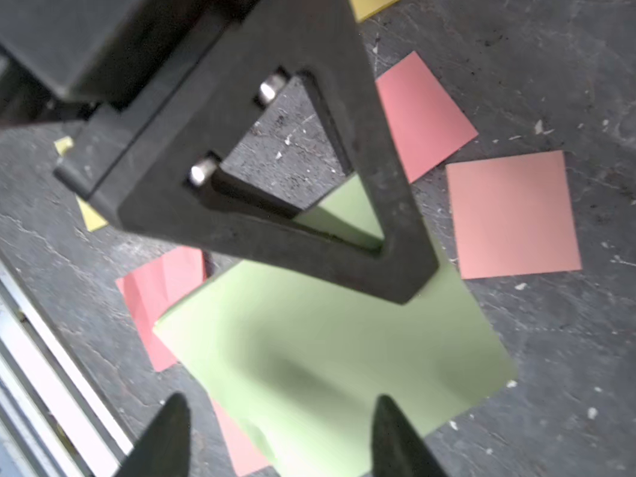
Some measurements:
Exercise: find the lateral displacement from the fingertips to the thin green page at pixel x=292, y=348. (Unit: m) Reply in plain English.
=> 0.001 m to the right, approximately.
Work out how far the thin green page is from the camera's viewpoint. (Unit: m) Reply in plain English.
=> Approximately 0.112 m.
